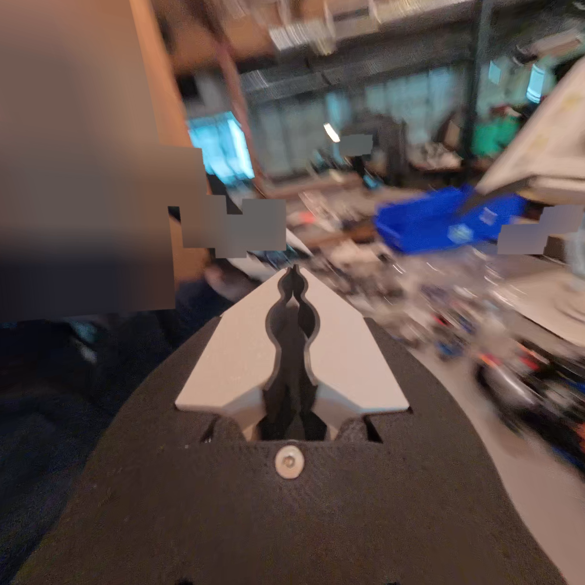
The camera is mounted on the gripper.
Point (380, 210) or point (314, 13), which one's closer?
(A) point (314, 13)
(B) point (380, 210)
B
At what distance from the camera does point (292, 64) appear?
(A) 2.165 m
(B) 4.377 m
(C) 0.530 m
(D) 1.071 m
B
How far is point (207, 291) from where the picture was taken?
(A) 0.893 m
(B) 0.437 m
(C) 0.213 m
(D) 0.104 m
B
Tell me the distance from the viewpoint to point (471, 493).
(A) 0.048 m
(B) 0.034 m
A
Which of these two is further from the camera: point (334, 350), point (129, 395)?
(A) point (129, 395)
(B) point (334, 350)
A
